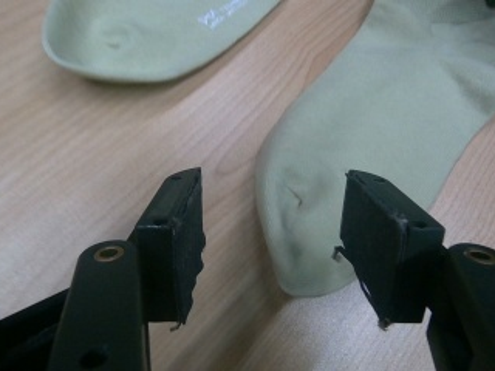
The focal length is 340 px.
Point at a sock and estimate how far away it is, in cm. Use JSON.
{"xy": [387, 118], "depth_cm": 15.3}
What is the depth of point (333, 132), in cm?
14.6
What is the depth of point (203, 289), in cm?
11.8
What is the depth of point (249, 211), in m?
0.131
